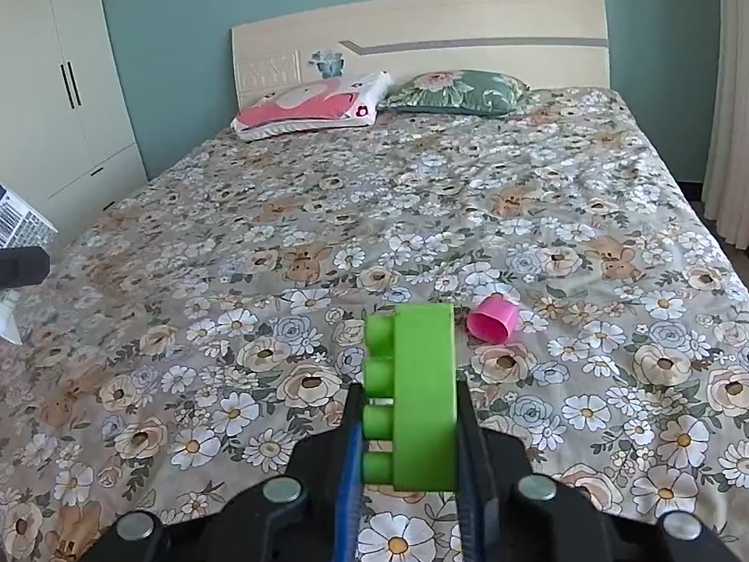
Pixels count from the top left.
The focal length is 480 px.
the pink cup near x=494, y=317 measured width - 8.1 centimeters
nearer item, the pink cup near x=494, y=317 vs the floral bedspread near x=271, y=272 - the pink cup
depth at the green toy brick near x=420, y=397 - 10.5 centimeters
